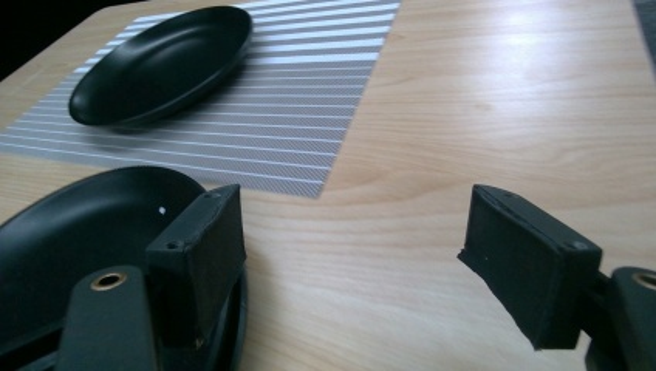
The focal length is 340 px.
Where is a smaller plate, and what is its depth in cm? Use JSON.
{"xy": [163, 65], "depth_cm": 39.8}
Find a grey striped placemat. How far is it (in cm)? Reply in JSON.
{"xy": [287, 116], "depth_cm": 27.9}
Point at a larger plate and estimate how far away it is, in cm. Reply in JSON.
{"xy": [78, 238], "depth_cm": 23.0}
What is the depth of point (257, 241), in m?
0.210
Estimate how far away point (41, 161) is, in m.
0.356
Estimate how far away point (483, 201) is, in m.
0.090
